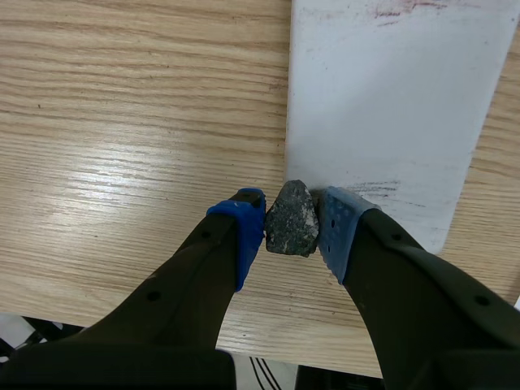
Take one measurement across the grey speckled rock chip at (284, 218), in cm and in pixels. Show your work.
Actual span ≈ 2.1 cm
Opposite edges: (266, 218), (317, 218)
Span in the image = 317 - 266 = 51 px
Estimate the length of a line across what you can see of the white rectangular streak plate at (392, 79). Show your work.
Actual span ≈ 5.9 cm
Opposite edges: (288, 118), (481, 126)
Span in the image = √((481 - 288)² + (126 - 118)²) = 193 px
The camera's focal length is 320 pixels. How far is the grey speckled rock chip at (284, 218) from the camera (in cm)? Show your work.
Depth = focal length × actual span / span in the image = 320 × 2.1 / 51 = 13.2 cm
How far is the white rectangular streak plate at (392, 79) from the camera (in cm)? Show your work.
Depth = focal length × actual span / span in the image = 320 × 5.9 / 193 = 9.8 cm
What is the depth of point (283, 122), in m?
0.119
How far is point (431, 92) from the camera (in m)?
0.095
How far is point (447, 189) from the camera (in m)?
0.107
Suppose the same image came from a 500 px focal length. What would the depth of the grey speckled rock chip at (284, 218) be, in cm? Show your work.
Depth = focal length × actual span / span in the image = 500 × 2.1 / 51 = 20.6 cm
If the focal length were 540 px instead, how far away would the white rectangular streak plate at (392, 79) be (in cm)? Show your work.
Depth = focal length × actual span / span in the image = 540 × 5.9 / 193 = 16.5 cm
